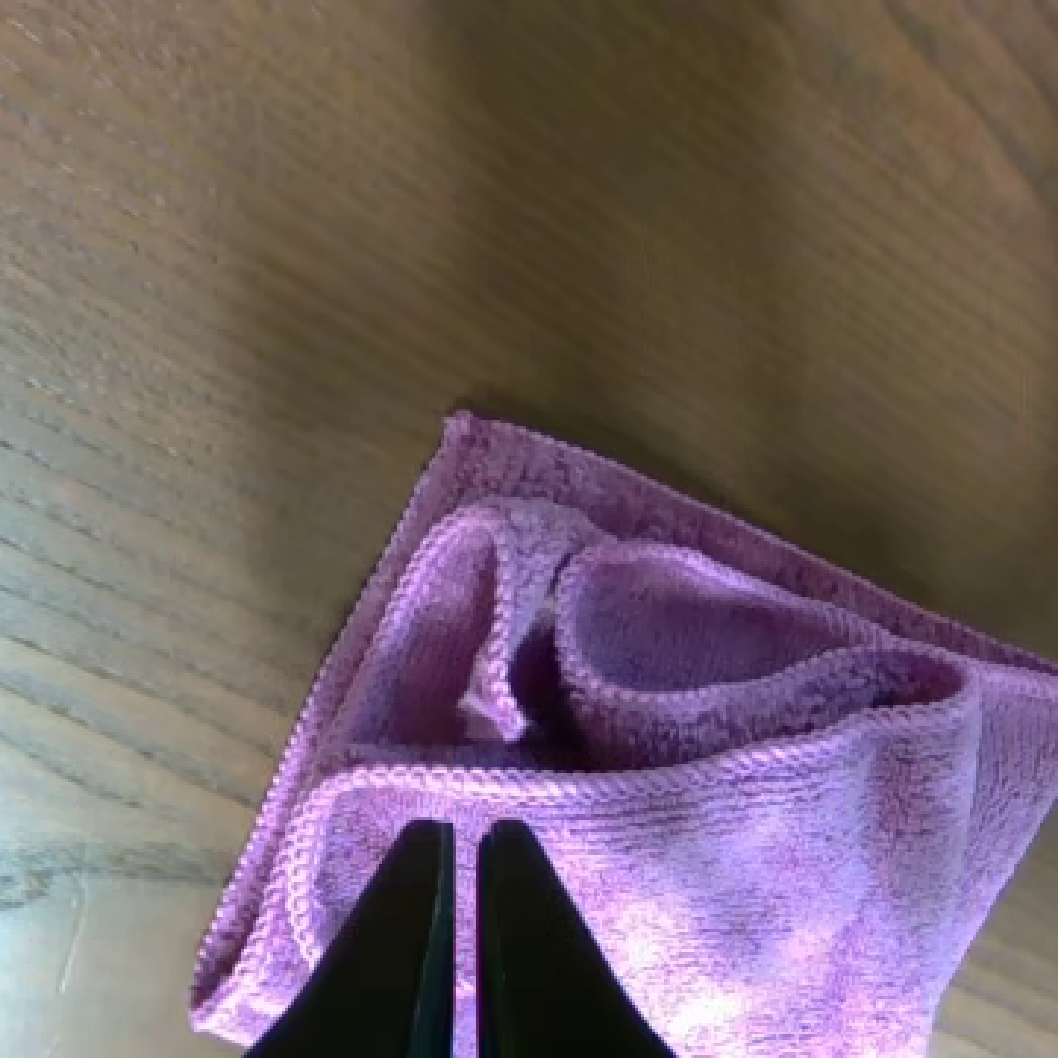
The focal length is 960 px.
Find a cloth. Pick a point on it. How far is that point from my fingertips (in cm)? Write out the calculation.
Where the fingertips would meet: at (450, 870), depth ≈ 9.5 cm
Cloth: at (777, 753), depth ≈ 16.7 cm
Forward = object depth - fingertip depth = 16.7 - 9.5 = 7.2 cm
Right of the fingertips ≈ 5.7 cm
Down from the fingertips ≈ 0.5 cm
Distance = √(forward² + right² + down²) = √(7.2² + 5.7² + 0.5²) = 9.2 cm
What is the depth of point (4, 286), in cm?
15.1
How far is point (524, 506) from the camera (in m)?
0.165
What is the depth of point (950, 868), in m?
0.186
